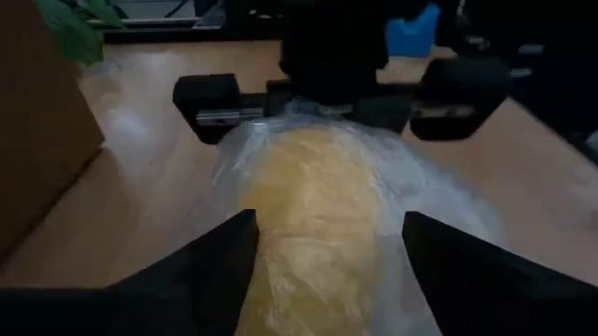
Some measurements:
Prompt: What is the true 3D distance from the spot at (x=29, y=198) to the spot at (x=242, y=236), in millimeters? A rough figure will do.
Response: 203 mm.

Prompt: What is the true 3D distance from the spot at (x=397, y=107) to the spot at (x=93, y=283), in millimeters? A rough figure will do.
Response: 192 mm.

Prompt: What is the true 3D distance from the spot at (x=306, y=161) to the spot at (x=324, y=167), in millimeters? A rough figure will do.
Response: 8 mm.

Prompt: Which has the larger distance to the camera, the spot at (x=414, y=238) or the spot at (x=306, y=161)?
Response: The spot at (x=306, y=161).

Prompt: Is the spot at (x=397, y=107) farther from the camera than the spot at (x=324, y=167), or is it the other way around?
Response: The spot at (x=397, y=107).

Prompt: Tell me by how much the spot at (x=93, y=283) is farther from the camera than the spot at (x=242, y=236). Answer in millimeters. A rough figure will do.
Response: 77 mm.

